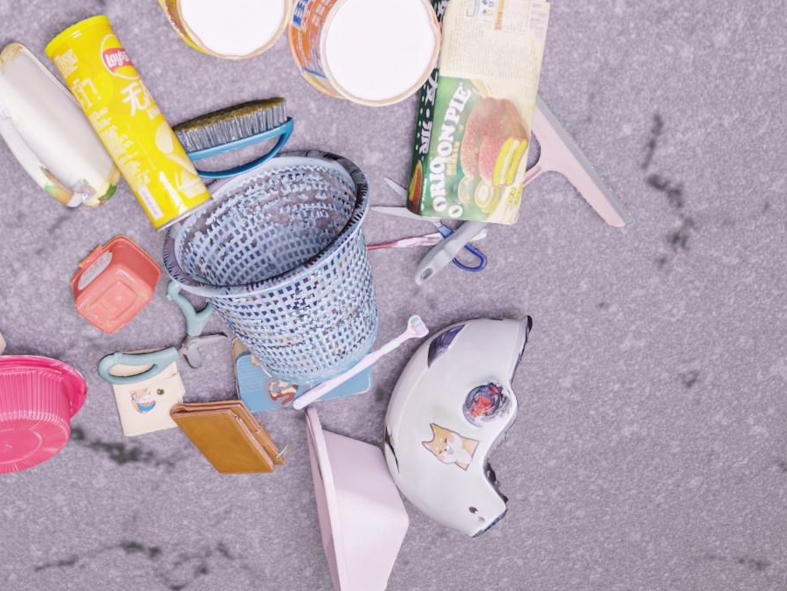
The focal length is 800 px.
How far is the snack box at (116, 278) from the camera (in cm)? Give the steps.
Edges: (81, 316), (146, 252)
Physical span across the line of sight ≈ 10.3 cm
Span in pixels = √((146 - 81)² + (316 - 252)²) = 91 px
Depth = focal length · physical span / span in pixels = 800 · 10.3 / 91 = 90.5 cm
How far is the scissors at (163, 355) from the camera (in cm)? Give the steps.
Edges: (180, 288), (101, 378)
Physical span across the line of sight ≈ 14.0 cm
Span in pixels = √((180 - 101)² + (378 - 288)²) = 120 px
Depth = focal length · physical span / span in pixels = 800 · 14.0 / 120 = 93.3 cm
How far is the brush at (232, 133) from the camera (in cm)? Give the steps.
Edges: (187, 155), (292, 120)
Physical span across the line of sight ≈ 12.0 cm
Span in pixels = √((292 - 187)² + (155 - 120)²) = 111 px
Depth = focal length · physical span / span in pixels = 800 · 12.0 / 111 = 86.5 cm
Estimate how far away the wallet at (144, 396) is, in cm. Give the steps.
Edges: (112, 391), (185, 391)
Physical span across the line of sight ≈ 9.2 cm
Span in pixels = 185 - 112 = 73 px
Depth = focal length · physical span / span in pixels = 800 · 9.2 / 73 = 100.8 cm
